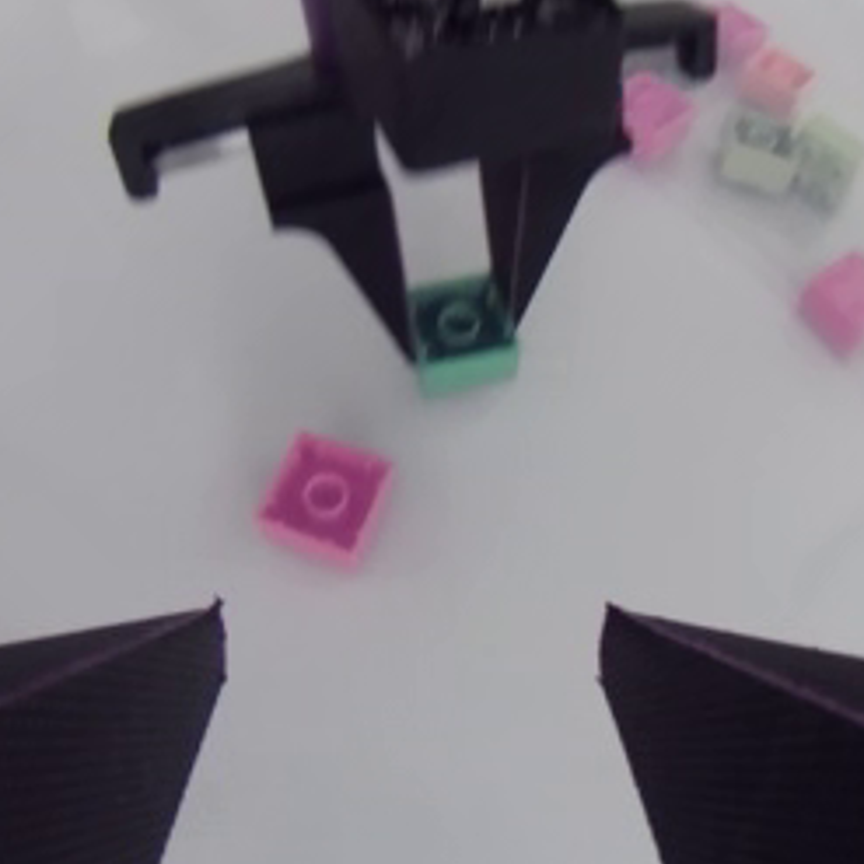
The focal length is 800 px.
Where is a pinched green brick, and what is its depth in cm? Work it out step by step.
Location: (459, 320)
Edges: (452, 280), (473, 387)
Size in pixels = sqrt((473 - 452)**2 + (387 - 280)**2) = 109 px
True size ~ 3.5 cm
Depth = focal length * true size / size in pixels = 800 * 3.5 / 109 = 25.7 cm
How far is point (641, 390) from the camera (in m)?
0.28
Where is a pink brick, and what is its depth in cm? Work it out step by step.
Location: (327, 494)
Edges: (279, 481), (374, 517)
Size in pixels = sqrt((374 - 279)**2 + (517 - 481)**2) = 102 px
True size ~ 3.1 cm
Depth = focal length * true size / size in pixels = 800 * 3.1 / 102 = 24.3 cm
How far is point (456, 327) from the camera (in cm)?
25.3
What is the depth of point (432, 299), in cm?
25.2
